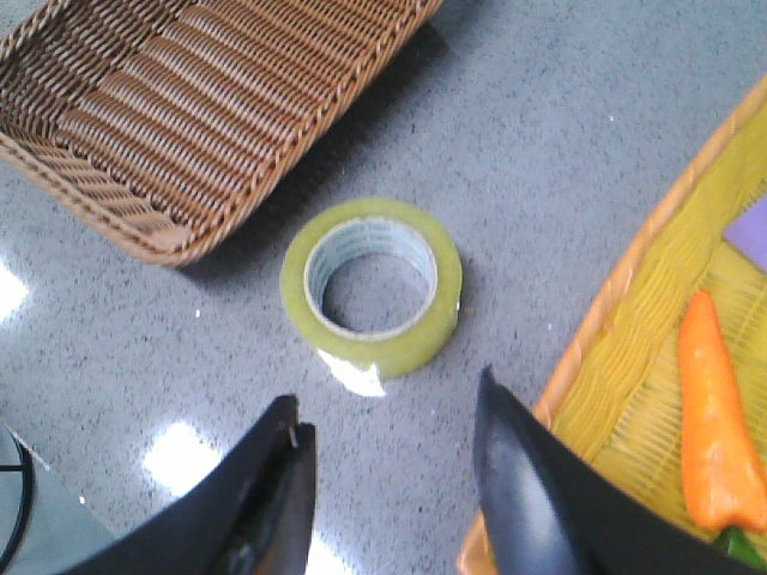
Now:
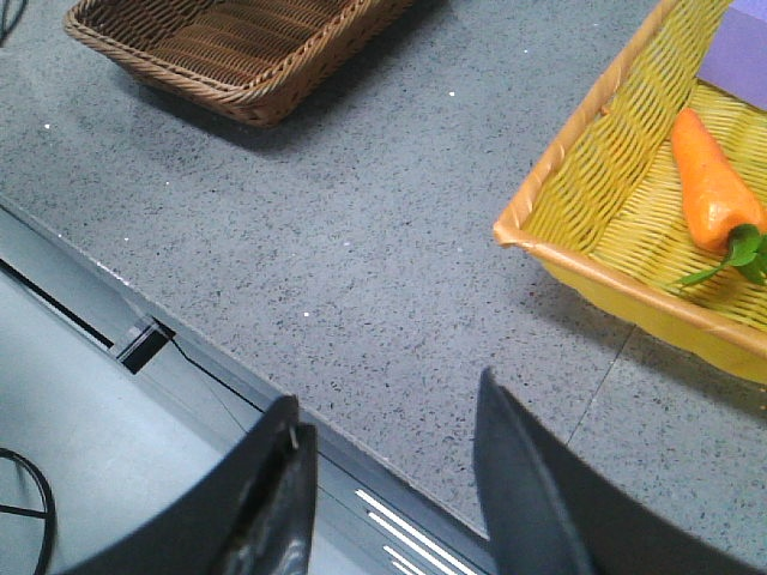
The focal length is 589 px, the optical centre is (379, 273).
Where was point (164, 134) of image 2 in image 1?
[89, 243]
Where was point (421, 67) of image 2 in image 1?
[398, 166]
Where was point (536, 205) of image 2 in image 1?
hidden
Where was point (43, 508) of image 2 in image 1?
[18, 462]
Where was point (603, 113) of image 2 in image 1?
[604, 333]
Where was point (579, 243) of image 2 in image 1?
hidden
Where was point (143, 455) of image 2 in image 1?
hidden
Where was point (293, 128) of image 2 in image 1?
[242, 249]
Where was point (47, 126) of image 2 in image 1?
out of view
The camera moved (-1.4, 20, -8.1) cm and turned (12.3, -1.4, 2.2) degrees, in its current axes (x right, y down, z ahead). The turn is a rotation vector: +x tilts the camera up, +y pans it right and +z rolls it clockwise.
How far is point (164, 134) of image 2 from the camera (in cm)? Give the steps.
Same point in image 1: (89, 243)
Lens distortion: small
With the camera's turn undone = (89, 243) rotated by (-12.3, 1.4, -2.2) degrees = (104, 381)
Parallax in y = 381 - 134 = 247 px
Pixels from centre = 381 - 273 = 108 px
Depth = (focal length * move down - pixels from centre * move ahead) / parallax = (589 * 20 - 108 * (-8.1)) / 247 = (11780 - (-874.8)) / 247 = 12654.8 / 247 = 51.2 cm
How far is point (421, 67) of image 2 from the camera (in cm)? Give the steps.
Same point in image 1: (398, 166)
Lens distortion: small
With the camera's turn undone = (398, 166) rotated by (-12.3, 1.4, -2.2) degrees = (410, 293)
Parallax in y = 293 - 67 = 226 px
Pixels from centre = 293 - 273 = 20 px
Depth = (focal length * move down - pixels from centre * move ahead) / parallax = (589 * 20 - 20 * (-8.1)) / 226 = (11780 - (-162)) / 226 = 11942 / 226 = 52.8 cm
